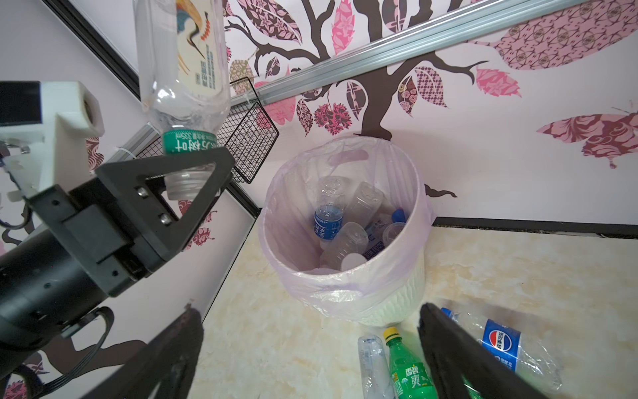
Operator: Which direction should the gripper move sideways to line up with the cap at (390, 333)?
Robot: right
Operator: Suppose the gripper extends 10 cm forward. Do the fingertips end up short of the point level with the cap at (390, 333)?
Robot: yes
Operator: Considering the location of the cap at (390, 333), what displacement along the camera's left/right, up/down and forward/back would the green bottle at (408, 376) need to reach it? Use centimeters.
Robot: left 0.7, up 2.8, forward 6.3
